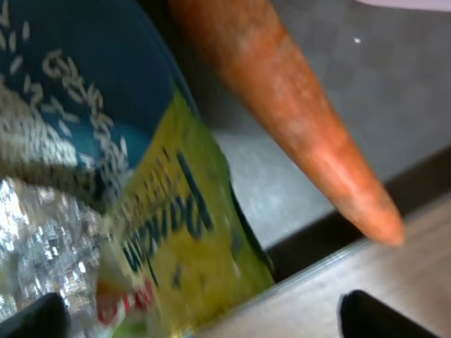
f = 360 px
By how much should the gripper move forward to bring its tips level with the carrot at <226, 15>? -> 2.0 inches.
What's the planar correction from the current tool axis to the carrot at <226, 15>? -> Right 0.3 inches, then up 2.8 inches.
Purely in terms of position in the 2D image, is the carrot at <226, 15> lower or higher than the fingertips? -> Higher.
